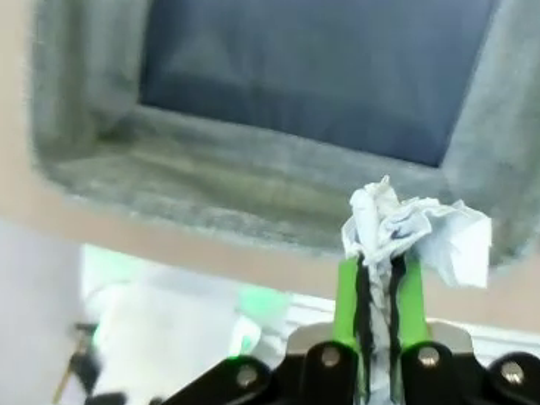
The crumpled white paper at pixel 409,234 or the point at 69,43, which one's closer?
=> crumpled white paper at pixel 409,234
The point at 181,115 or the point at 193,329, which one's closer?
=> point at 181,115
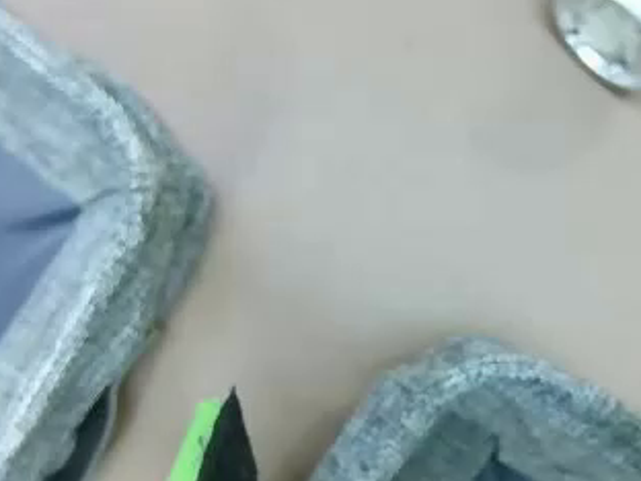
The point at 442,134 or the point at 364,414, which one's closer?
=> point at 364,414
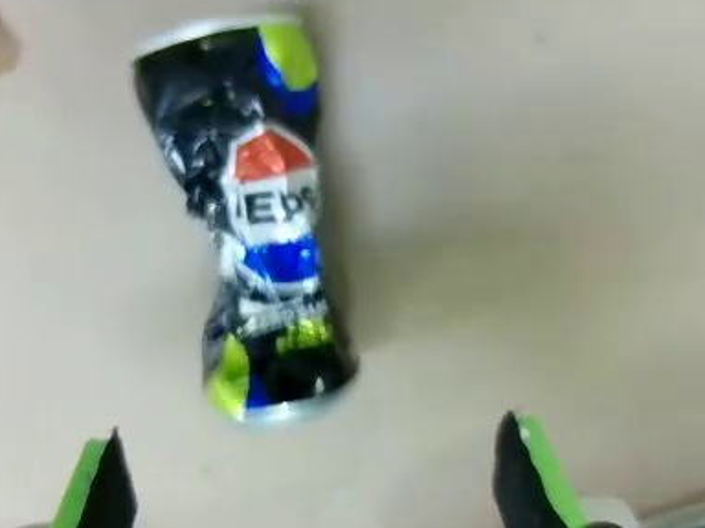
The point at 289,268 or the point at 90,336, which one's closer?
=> point at 289,268
